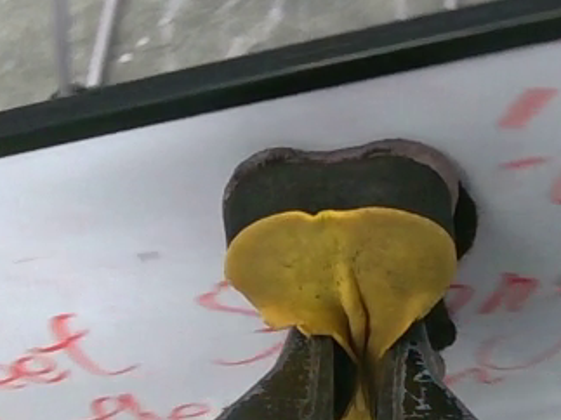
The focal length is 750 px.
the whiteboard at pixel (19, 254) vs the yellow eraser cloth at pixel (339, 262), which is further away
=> the whiteboard
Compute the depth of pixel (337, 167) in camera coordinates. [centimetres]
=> approximately 11.7 centimetres
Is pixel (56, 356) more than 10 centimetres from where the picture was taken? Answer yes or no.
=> yes
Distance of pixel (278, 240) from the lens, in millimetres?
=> approximately 116 millimetres
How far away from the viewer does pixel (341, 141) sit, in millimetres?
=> approximately 120 millimetres
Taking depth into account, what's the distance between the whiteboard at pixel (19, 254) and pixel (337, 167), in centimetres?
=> approximately 7.1 centimetres
